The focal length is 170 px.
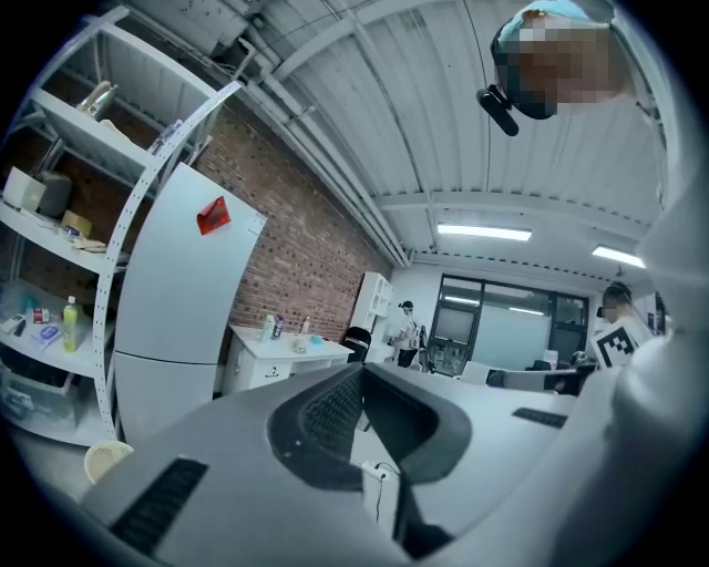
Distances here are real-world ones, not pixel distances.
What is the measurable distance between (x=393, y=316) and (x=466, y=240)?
6.775ft

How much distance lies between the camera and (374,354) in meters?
2.333

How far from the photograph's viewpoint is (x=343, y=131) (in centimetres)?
143.0

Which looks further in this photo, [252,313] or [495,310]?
[495,310]

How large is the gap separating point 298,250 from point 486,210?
2460 mm

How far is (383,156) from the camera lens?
1649 mm

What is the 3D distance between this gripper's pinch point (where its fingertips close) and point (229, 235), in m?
0.877

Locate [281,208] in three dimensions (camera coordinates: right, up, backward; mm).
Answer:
(-725, 733, -1472)

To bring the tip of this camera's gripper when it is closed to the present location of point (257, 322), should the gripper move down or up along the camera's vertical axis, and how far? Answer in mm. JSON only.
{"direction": "down", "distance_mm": 317}

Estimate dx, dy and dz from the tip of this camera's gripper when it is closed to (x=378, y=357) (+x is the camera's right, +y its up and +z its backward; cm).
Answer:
(31.0, -102.6, -223.4)

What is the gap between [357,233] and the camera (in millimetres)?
2562

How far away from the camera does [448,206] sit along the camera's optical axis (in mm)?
1781

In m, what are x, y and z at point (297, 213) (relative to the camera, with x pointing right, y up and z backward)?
(-0.619, 0.743, -1.626)

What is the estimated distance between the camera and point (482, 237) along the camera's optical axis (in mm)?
2388

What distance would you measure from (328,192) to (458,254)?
283.2 centimetres

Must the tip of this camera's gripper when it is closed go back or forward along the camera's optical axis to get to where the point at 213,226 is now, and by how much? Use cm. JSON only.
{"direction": "forward", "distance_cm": 48.4}

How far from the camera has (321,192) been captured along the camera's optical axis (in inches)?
72.32

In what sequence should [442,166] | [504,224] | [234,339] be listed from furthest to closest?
[504,224]
[442,166]
[234,339]

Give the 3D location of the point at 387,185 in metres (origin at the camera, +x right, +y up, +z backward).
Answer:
(0.417, 1.353, -2.088)

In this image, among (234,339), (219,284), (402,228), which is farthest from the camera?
(402,228)

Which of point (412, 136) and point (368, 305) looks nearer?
point (412, 136)

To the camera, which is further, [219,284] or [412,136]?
[412,136]

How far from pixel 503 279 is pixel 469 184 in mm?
2438

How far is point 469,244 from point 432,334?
2.032m

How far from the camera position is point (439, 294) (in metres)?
3.428

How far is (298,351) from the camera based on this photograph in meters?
1.210

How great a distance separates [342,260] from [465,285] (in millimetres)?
2846
